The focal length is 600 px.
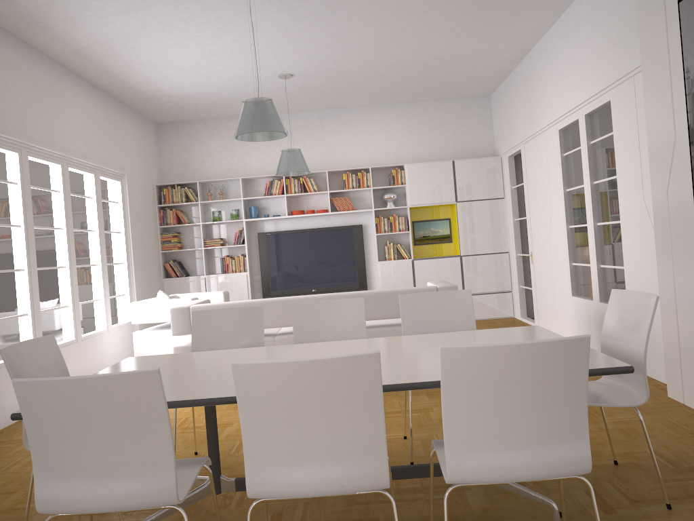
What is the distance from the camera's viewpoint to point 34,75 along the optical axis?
593cm

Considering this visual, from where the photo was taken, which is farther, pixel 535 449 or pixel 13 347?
pixel 13 347

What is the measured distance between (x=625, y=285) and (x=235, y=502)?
12.6ft

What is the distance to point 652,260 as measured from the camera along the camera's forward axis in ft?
15.6

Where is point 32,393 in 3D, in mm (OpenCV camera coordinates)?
(-997, 459, 1903)

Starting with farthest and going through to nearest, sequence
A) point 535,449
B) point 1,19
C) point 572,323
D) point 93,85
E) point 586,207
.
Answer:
point 93,85
point 572,323
point 586,207
point 1,19
point 535,449

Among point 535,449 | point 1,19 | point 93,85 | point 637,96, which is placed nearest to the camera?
point 535,449

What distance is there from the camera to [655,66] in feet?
13.7

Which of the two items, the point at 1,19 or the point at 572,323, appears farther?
the point at 572,323

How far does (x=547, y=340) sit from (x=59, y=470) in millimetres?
1623

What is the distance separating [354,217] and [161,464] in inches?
303

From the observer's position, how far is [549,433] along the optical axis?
1.94 m

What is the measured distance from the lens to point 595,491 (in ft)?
9.45

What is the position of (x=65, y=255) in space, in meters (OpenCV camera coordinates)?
(-2.97, 0.08, 6.34)

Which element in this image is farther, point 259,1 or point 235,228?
point 235,228

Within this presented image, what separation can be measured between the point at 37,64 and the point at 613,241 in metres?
5.86

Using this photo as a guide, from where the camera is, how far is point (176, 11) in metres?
5.41

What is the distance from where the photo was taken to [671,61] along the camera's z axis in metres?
3.95

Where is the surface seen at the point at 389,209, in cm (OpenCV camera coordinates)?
(67, -60, 953)

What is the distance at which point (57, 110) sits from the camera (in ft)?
20.8

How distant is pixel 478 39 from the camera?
6802mm

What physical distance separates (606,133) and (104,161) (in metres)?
5.73

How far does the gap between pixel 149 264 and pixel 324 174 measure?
3005 mm
